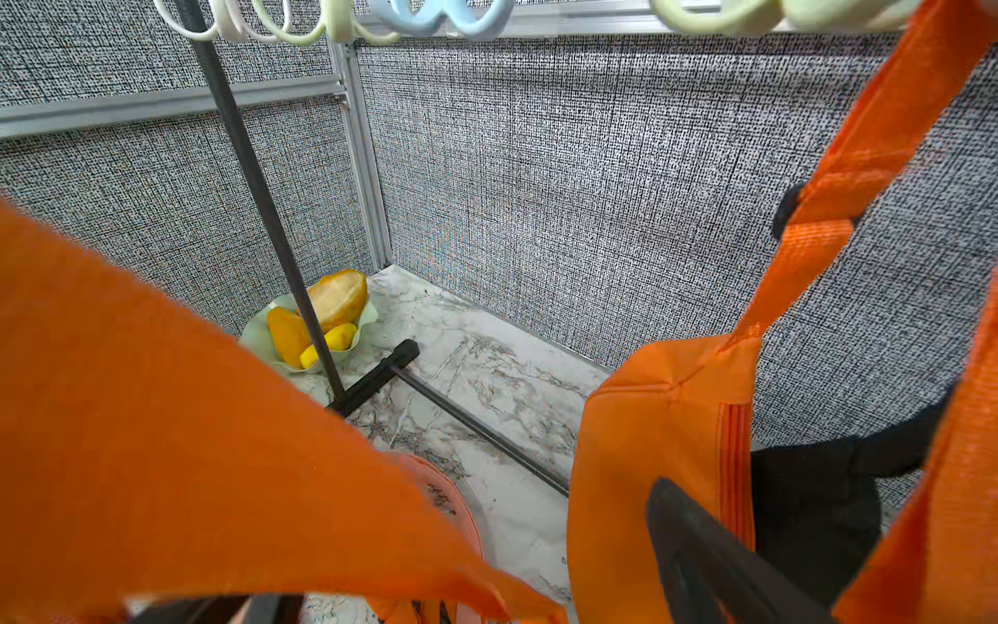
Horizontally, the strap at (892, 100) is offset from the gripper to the right.
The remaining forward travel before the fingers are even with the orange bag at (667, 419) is 9.3 cm.
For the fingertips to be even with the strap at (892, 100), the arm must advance 4.4 cm.
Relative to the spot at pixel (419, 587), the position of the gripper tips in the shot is higher.
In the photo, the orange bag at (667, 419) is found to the right of the gripper.
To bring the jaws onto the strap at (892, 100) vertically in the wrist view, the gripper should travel 9.2 cm up.
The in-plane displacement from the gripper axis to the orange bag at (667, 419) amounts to 10.4 cm right and 5.9 cm down.
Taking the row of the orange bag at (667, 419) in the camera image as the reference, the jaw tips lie below it.
